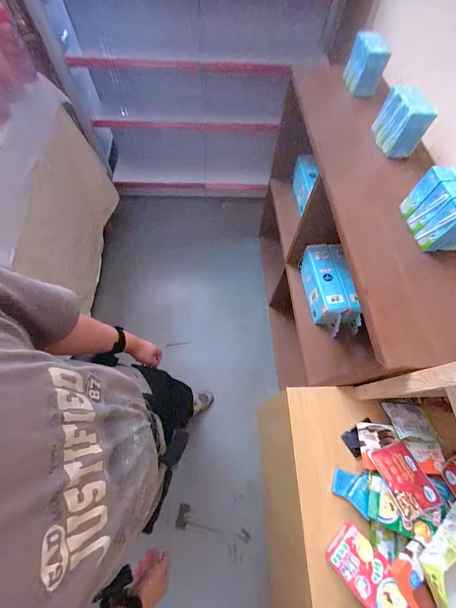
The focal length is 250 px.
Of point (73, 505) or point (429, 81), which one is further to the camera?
point (429, 81)

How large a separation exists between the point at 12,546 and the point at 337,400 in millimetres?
714

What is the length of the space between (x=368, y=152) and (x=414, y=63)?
35.5 cm

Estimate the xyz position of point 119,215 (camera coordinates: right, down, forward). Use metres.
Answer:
(-0.774, -0.634, 1.784)

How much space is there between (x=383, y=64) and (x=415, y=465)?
3.906 ft

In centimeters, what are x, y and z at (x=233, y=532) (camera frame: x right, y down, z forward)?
(2.8, 108.5, 118.6)

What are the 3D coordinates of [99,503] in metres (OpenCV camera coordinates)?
(-0.136, 0.211, 0.264)

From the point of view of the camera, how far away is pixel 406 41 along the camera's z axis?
30.91 inches

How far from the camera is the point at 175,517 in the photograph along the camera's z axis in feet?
3.923

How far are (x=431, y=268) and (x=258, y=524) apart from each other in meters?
1.294

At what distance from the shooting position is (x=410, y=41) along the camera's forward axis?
0.780 m

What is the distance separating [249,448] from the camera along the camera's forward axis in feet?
4.672

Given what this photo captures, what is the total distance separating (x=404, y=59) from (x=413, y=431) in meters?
1.124

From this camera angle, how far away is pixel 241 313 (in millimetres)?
1761

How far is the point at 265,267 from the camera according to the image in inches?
63.62

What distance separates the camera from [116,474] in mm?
295

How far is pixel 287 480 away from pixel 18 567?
4.473 ft

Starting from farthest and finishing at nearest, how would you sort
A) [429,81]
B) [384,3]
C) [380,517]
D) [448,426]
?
[384,3]
[429,81]
[448,426]
[380,517]

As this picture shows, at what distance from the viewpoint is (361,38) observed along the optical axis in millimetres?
826

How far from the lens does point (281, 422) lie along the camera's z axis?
4.728 ft

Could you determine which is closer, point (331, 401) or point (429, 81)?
point (331, 401)

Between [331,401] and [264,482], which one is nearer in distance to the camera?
[331,401]

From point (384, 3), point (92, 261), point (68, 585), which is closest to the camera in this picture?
point (68, 585)
